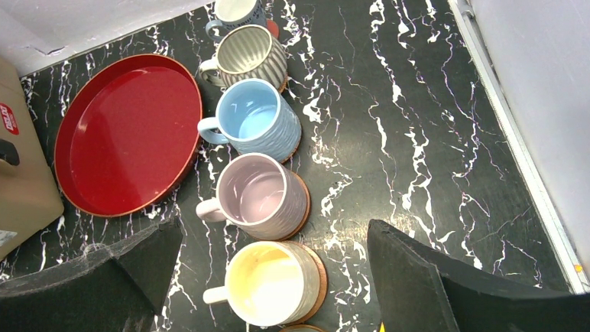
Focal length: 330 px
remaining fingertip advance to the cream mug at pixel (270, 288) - 0.08 meters.
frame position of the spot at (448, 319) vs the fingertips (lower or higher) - Lower.
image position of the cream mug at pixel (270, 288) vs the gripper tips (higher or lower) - Lower.
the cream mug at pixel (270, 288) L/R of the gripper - Left.
